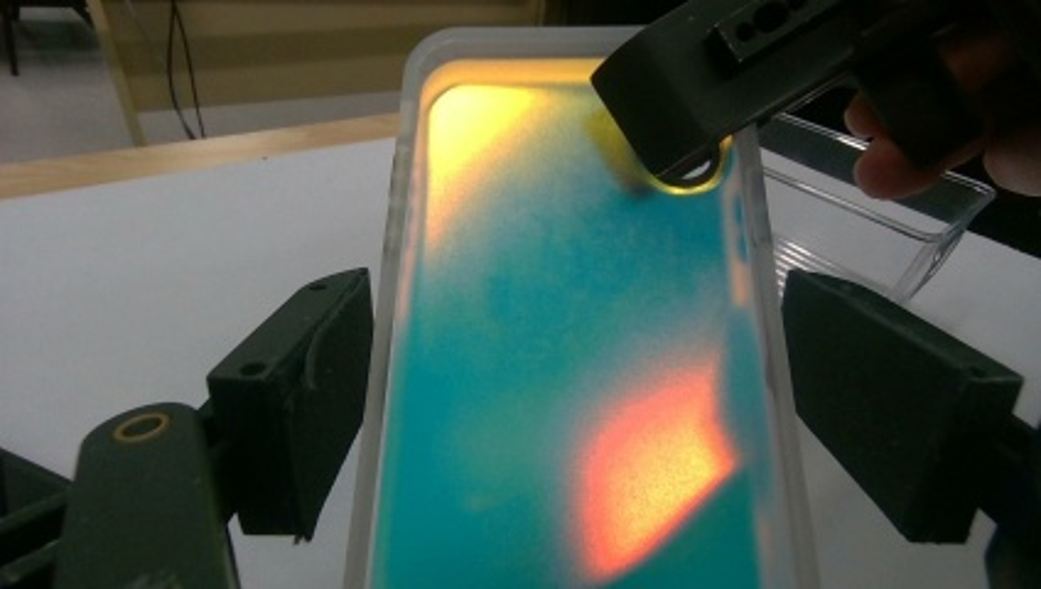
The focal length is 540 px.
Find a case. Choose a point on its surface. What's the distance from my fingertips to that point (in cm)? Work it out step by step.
Where the fingertips would meet: pixel (568, 304), depth: about 11.2 cm
Case: pixel (553, 307), depth: about 8.8 cm
Forward = object depth - fingertip depth = 8.8 - 11.2 = -2.4 cm
Right of the fingertips: about -0.4 cm
Down from the fingertips: about 0.0 cm
Total distance = sqrt(forward^2 + right^2 + down^2) = sqrt((-2.4)^2 + (-0.4)^2 + 0.0^2) = 2.4 cm
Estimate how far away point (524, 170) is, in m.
0.097
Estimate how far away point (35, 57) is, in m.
1.647
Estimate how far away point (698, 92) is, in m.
0.093
